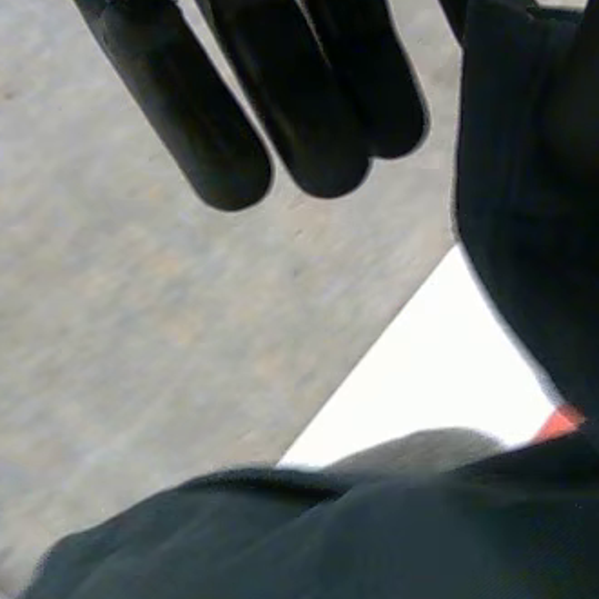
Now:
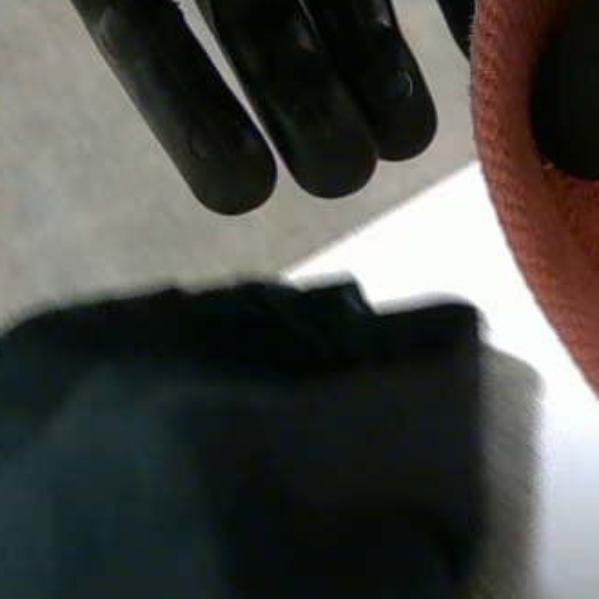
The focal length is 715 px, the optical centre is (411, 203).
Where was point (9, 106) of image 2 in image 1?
[22, 364]
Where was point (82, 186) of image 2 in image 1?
[108, 407]
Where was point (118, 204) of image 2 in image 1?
[146, 411]
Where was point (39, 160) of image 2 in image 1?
[63, 400]
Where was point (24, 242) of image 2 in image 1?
[76, 476]
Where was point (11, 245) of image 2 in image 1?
[66, 484]
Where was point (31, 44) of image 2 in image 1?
[22, 305]
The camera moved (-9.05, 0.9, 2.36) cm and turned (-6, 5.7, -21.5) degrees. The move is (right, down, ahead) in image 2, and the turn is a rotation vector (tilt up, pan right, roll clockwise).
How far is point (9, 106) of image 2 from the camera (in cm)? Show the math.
In image 1: (22, 364)
Lens distortion: small
With the camera's turn undone = (22, 364) rotated by (6, -5.7, 21.5) degrees = (-92, 121)
Parallax in x = -92 - 9 = -101 px
Pixels from centre = -92 - 411 = -503 px
Depth = (focal length * move right - pixels from centre * move ahead) / parallax = (715 * (-9.05) - (-503) * 2.36) / (-101) = (-6470.75 - (-1187.08)) / (-101) = -5283.67 / (-101) = 52.3 cm
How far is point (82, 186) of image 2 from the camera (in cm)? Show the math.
In image 1: (108, 407)
Lens distortion: small
With the camera's turn undone = (108, 407) rotated by (6, -5.7, 21.5) degrees = (-16, 196)
Parallax in x = -16 - 82 = -98 px
Pixels from centre = -16 - 411 = -427 px
Depth = (focal length * move right - pixels from centre * move ahead) / parallax = (715 * (-9.05) - (-427) * 2.36) / (-98) = (-6470.75 - (-1007.72)) / (-98) = -5463.03 / (-98) = 55.7 cm
